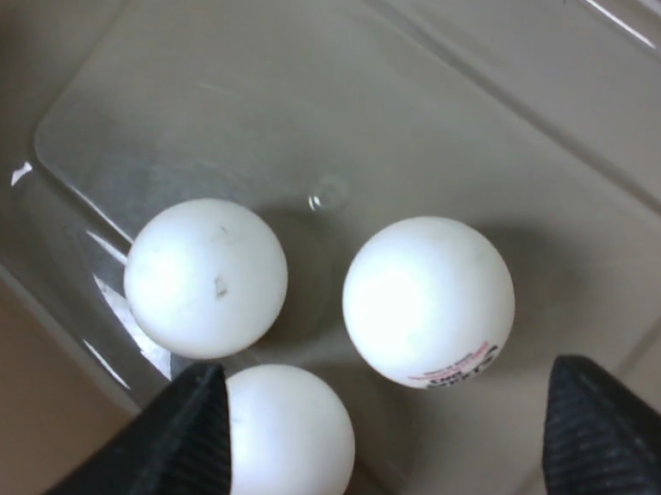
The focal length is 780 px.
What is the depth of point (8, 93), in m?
0.243
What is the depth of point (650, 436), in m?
0.089
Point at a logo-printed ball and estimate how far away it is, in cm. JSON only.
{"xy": [427, 301], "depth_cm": 16.9}
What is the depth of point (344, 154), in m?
0.215
